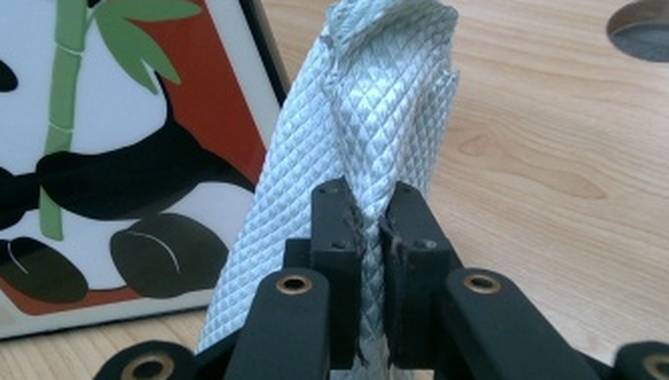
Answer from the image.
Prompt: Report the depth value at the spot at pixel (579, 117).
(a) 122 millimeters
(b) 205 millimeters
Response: (b) 205 millimeters

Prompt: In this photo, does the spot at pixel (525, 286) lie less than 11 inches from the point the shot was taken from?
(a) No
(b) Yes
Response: (b) Yes

